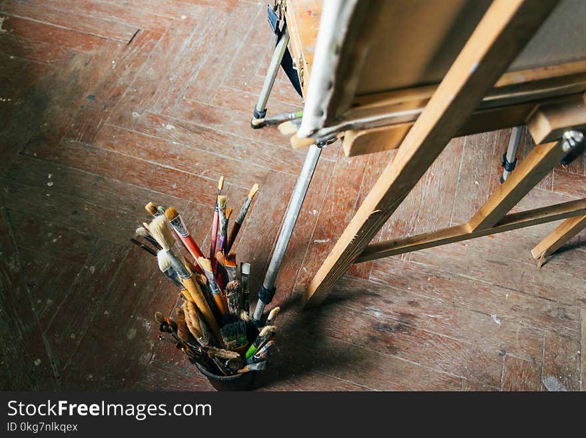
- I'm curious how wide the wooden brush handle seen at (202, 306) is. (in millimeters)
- 16 millimeters.
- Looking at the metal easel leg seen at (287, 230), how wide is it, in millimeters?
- 19 millimeters.
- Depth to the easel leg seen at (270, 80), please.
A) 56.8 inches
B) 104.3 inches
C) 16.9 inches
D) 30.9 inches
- A)
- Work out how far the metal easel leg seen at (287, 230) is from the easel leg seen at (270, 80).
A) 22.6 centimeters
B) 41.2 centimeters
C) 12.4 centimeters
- B)
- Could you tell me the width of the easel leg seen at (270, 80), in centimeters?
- 2.0 centimeters.
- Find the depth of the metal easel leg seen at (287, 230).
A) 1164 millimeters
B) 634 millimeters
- A)
